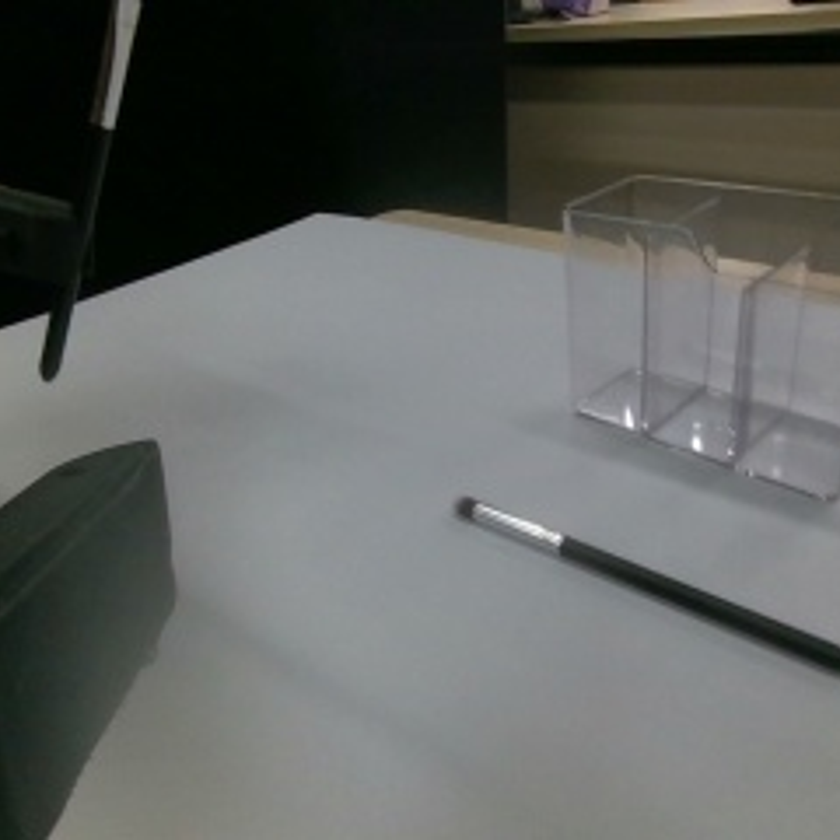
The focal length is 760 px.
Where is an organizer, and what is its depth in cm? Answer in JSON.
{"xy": [740, 285], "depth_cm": 27.7}
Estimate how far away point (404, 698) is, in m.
0.24
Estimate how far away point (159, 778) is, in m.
0.22
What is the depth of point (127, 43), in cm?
23.8
